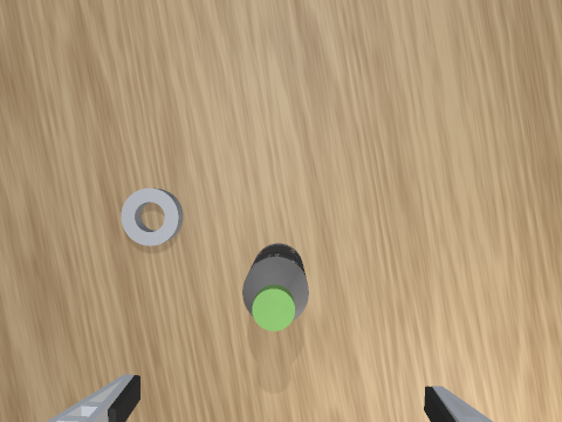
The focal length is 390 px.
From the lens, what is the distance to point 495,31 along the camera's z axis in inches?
16.16

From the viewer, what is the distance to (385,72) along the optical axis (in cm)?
41.4

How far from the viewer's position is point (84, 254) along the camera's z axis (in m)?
0.427

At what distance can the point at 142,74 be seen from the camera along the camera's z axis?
1.370ft

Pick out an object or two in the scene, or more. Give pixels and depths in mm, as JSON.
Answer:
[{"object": "bottle", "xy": [275, 297], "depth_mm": 268}]

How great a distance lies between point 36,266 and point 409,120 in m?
0.441

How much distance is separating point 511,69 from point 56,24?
0.491 m

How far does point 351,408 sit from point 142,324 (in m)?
0.251

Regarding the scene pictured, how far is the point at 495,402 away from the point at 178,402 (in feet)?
1.152

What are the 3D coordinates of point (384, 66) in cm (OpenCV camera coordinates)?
(11.0, -15.4, 41.4)

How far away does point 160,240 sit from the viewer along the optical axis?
1.331 ft

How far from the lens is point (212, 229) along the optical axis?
16.67 inches

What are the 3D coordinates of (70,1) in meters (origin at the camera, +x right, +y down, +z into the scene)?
(-0.228, -0.227, 0.416)

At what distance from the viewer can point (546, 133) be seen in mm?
414

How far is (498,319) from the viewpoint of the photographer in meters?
0.423
